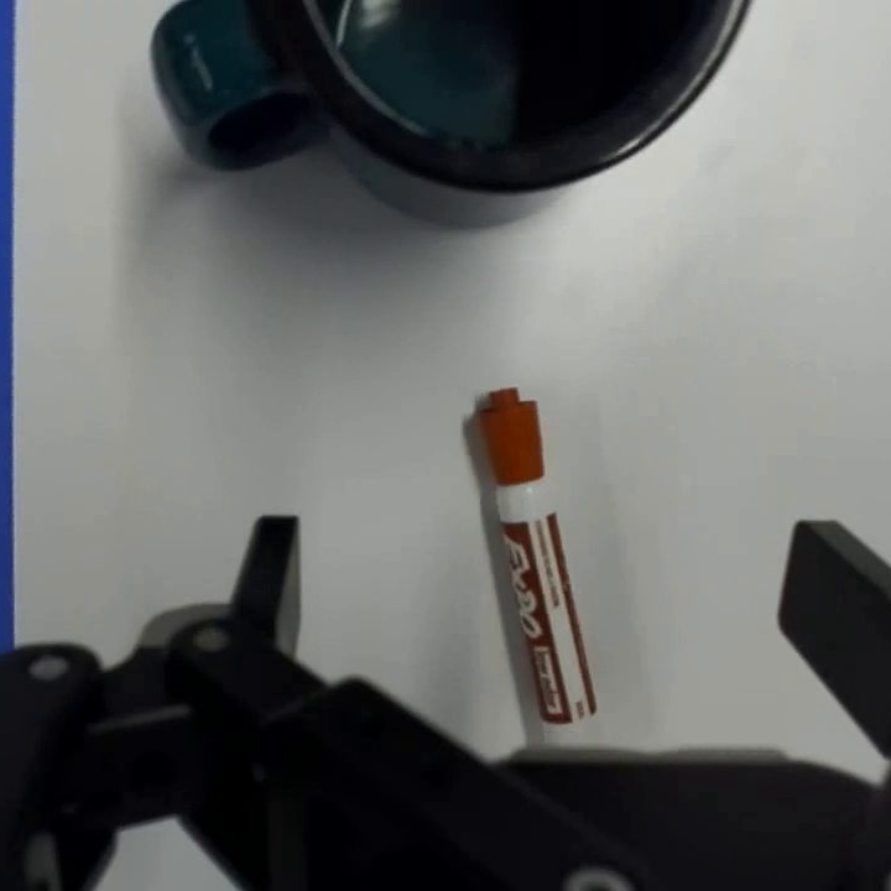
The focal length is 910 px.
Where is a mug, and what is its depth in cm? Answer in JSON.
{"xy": [479, 100], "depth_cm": 26.4}
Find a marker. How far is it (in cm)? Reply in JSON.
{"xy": [506, 416], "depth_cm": 27.7}
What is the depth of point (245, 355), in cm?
28.5
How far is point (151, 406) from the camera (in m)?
0.286
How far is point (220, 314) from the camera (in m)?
0.284
